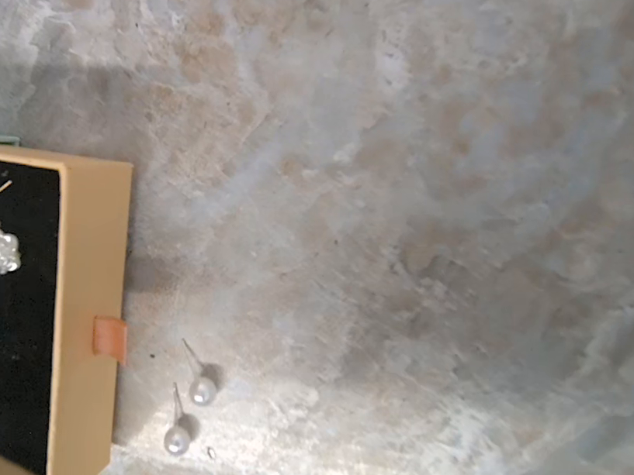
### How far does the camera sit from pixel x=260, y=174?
5.5 inches.

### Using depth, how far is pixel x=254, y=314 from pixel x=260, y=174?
1.4 inches.

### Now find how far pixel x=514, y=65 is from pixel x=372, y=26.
1.3 inches.

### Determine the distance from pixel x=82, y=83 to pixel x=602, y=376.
5.9 inches.

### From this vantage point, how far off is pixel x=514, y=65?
5.0 inches.

